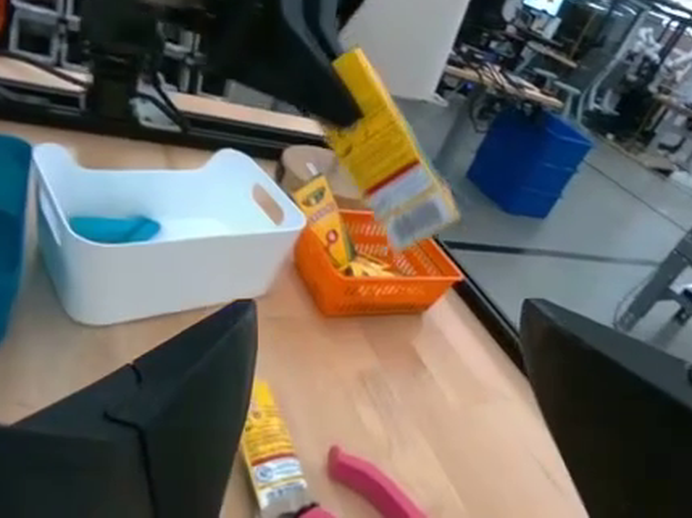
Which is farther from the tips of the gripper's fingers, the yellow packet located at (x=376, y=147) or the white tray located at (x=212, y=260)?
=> white tray
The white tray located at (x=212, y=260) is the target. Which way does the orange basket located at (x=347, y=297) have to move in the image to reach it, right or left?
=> left
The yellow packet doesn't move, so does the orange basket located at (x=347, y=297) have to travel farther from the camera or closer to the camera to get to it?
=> closer
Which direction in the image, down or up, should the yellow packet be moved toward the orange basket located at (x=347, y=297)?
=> down
